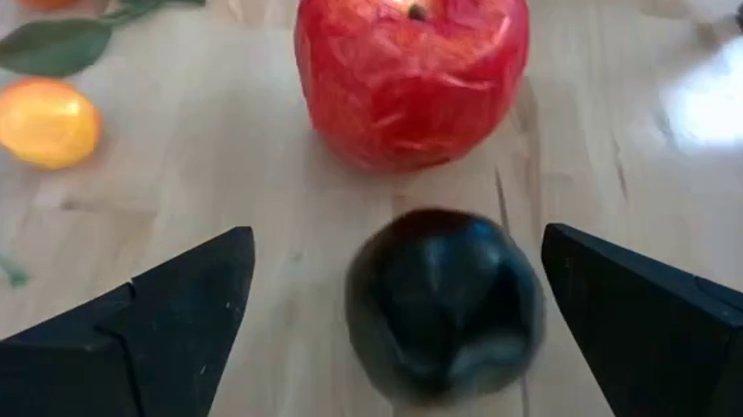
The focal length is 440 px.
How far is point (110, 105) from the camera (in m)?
0.17
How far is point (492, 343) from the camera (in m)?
0.11
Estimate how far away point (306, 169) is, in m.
0.17
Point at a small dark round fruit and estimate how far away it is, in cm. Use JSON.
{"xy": [443, 296], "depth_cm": 10.8}
